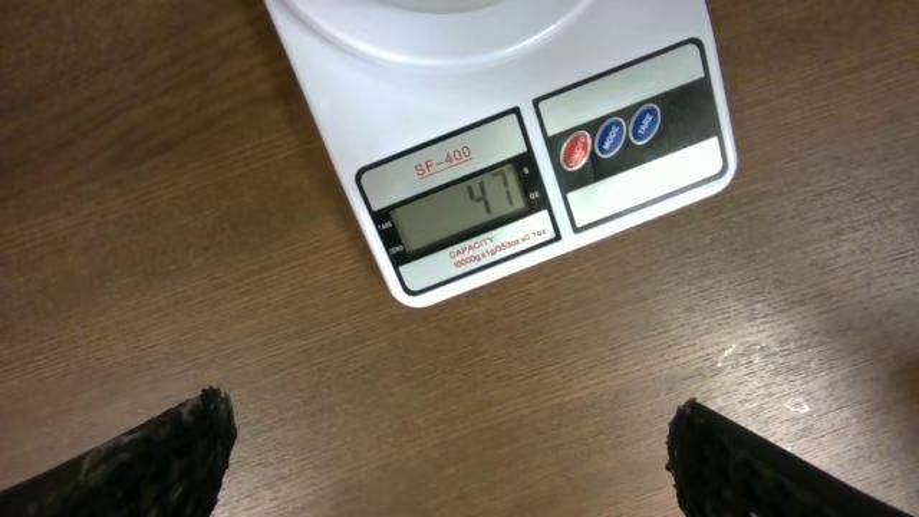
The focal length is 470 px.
Is the scale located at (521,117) located on the left relative to the gripper in this image? Reply YES or NO. Answer: NO
How far apart are the jaw tips and the display? No need to be exact. Write numbers in words. Answer: Eleven centimetres
How far does the TCP still need to travel forward to reach the level of the scale? No need to be exact. Write numbers in words. Answer: Eleven centimetres
